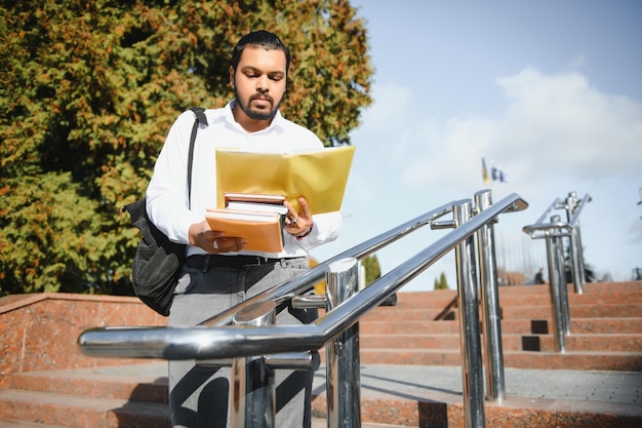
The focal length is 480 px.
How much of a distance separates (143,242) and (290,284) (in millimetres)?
623

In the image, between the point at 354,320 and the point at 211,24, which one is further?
the point at 211,24

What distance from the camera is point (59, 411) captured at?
346 centimetres

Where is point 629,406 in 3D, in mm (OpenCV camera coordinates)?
(1356, 848, 2113)

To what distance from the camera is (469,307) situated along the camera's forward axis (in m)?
2.15

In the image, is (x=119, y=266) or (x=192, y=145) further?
(x=119, y=266)

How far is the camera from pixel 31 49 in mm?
7020

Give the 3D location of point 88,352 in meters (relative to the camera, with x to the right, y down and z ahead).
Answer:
(-0.37, 0.22, 0.76)

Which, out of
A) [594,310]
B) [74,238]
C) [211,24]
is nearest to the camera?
[594,310]

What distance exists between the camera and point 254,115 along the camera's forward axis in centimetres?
160

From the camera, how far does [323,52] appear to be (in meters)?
7.63

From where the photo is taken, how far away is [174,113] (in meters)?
6.92

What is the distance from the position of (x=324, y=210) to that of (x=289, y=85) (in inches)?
250

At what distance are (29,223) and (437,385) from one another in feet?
18.6

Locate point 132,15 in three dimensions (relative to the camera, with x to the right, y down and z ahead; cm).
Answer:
(-291, -306, 743)

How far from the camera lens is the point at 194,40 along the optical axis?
7.23 meters

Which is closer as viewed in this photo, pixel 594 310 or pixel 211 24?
pixel 594 310

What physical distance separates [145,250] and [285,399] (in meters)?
0.65

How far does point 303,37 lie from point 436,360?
5507mm

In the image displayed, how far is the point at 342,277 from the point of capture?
1.14m

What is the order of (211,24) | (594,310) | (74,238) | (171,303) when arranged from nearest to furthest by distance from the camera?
1. (171,303)
2. (594,310)
3. (74,238)
4. (211,24)

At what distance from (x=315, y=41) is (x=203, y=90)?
2.02 m

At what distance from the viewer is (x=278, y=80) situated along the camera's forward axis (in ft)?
5.34
